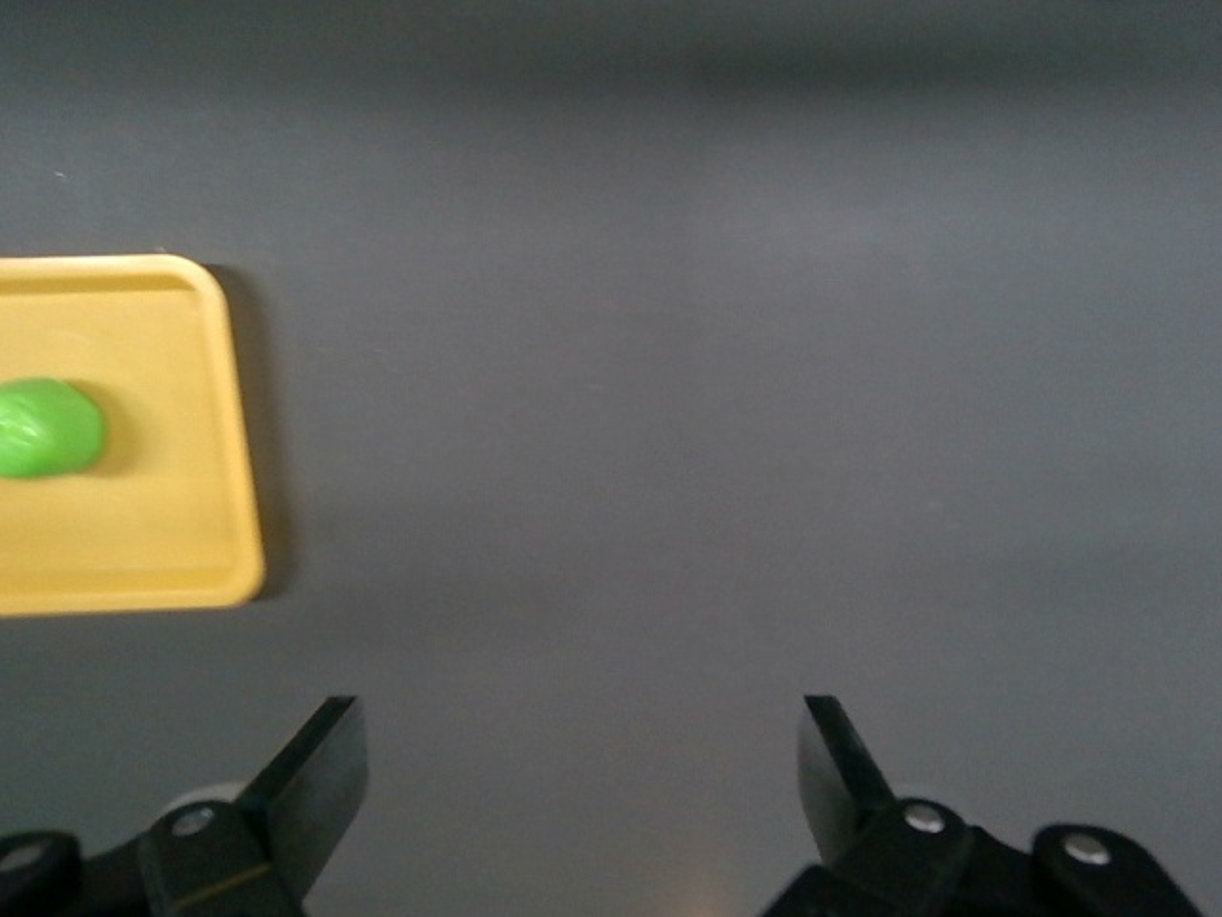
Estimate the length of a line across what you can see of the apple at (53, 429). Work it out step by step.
Real size ~ 6.8 cm
Endpoints: (53, 381), (53, 474)
Apparent size = 474 - 381 = 93 px
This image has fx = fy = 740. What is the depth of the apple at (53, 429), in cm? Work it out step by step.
Distance = focal length * real size / apparent size = 740 * 6.8 / 93 = 54.1 cm
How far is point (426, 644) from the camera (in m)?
0.607
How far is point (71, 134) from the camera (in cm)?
51.2
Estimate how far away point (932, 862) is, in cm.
9.5
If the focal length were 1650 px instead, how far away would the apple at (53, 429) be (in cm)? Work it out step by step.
Distance = focal length * real size / apparent size = 1650 * 6.8 / 93 = 120.6 cm
